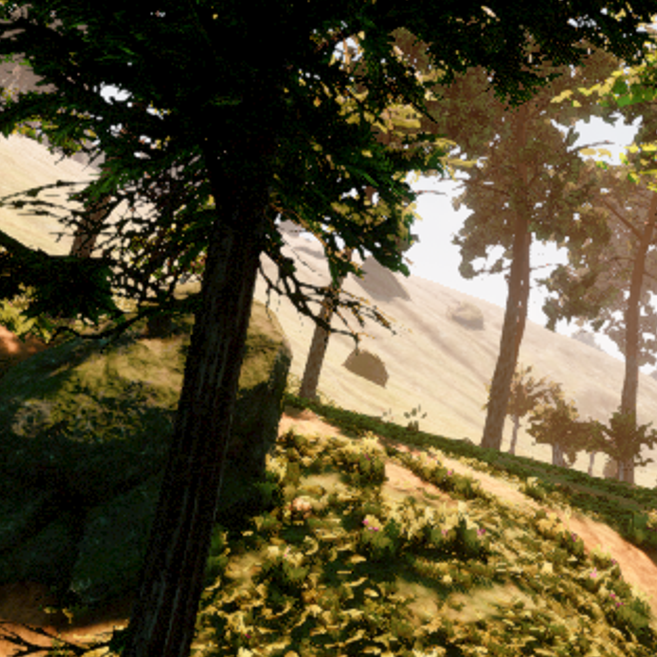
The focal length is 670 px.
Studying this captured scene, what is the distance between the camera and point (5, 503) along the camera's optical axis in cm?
814

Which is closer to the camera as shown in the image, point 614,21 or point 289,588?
point 614,21

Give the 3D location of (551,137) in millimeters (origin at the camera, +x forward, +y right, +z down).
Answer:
(38950, 12828, -11332)

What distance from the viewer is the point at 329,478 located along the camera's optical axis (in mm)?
10368

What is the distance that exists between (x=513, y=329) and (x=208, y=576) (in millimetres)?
27039

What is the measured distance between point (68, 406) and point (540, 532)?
754 centimetres

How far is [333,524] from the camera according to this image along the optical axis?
9.32 meters

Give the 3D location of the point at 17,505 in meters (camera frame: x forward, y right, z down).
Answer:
(8.16, -3.81, 2.11)

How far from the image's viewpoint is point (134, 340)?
10110mm

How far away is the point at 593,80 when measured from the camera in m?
31.9

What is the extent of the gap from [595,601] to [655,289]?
70.4 meters

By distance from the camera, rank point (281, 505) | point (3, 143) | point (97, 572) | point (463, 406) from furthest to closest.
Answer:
point (463, 406) → point (3, 143) → point (281, 505) → point (97, 572)

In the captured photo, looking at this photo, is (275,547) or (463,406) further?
(463,406)

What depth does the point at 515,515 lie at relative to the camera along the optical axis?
37.0ft

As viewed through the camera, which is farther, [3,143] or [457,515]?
[3,143]

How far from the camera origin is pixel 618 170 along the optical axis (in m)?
49.2

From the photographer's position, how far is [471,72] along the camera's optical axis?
29.3 metres

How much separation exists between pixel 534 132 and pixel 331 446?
3077 cm

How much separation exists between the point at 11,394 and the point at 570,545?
28.1 feet

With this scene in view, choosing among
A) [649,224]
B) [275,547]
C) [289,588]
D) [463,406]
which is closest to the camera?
[289,588]

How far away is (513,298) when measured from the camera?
1296 inches

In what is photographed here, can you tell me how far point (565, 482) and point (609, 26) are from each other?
541 inches

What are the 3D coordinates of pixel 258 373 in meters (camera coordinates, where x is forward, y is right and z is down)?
(9.81, -1.06, 0.60)
